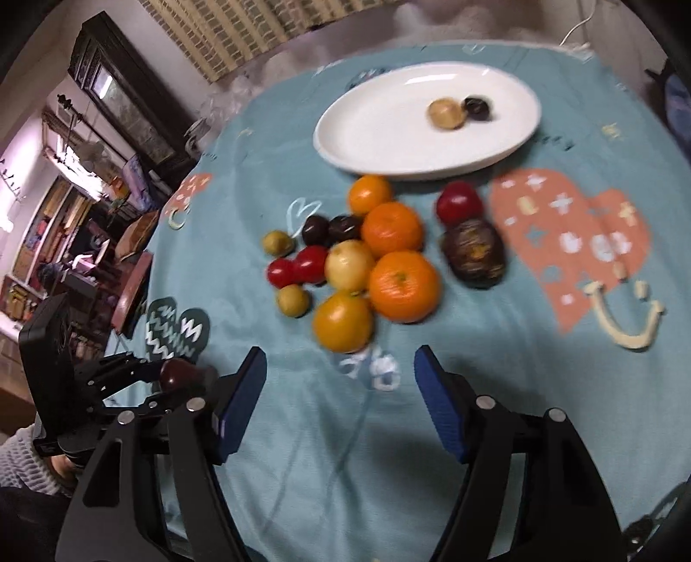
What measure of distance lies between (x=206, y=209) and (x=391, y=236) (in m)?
0.33

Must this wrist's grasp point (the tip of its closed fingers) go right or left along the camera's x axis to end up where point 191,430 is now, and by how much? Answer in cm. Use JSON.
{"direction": "left", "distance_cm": 4.4}

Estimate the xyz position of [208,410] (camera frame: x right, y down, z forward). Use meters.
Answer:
(-0.042, 0.041, 0.069)

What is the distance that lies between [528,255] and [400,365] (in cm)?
11.7

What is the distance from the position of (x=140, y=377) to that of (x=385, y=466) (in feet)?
0.72

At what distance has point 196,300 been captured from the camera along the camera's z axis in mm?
284

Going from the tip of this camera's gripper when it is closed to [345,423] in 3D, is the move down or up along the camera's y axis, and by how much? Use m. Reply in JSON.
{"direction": "down", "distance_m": 0.056}

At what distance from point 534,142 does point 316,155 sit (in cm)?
25.4

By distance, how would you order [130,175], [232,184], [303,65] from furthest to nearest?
[130,175] > [303,65] > [232,184]

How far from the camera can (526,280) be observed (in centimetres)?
14.6

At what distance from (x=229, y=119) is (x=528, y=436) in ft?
4.40

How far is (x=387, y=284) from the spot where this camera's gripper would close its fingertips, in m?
0.05

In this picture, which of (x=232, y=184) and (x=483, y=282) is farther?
(x=232, y=184)

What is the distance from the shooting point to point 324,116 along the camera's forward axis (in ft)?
0.96

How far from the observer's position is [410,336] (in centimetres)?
16.7

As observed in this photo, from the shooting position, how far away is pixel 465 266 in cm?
15.0

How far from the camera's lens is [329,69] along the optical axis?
1.556ft

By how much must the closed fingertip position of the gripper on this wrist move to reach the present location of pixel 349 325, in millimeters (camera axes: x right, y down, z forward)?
(3, -10, 31)

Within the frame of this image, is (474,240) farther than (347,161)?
No

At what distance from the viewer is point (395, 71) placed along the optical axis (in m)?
0.29

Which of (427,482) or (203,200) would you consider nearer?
(427,482)

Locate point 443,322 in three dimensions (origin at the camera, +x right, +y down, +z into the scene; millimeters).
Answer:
(65, 25, 161)

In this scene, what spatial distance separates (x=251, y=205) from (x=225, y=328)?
16.2cm

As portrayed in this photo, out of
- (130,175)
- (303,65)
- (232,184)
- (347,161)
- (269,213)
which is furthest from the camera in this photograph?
(130,175)

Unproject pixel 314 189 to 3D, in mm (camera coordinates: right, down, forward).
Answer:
(-30, -100, 275)

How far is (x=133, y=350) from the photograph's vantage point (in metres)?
0.32

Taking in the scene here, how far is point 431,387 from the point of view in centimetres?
9.2
